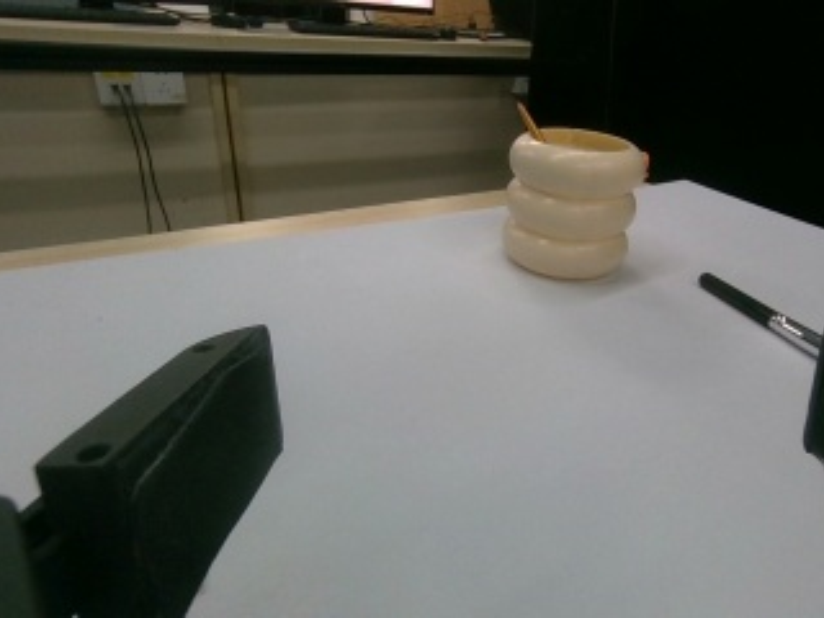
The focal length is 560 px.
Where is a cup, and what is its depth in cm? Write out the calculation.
Position in the image: (580, 171)
Endpoints: (509, 198), (634, 210)
Apparent span = √((634 − 509)² + (210 − 198)²) = 126 px
Real span ≈ 9.6 cm
Distance = focal length × real span / apparent span = 560 × 9.6 / 126 = 42.7 cm
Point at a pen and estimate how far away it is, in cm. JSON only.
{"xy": [758, 312], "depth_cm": 39.7}
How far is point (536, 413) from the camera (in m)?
0.292
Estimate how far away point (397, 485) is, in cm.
24.2
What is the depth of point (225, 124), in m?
1.421
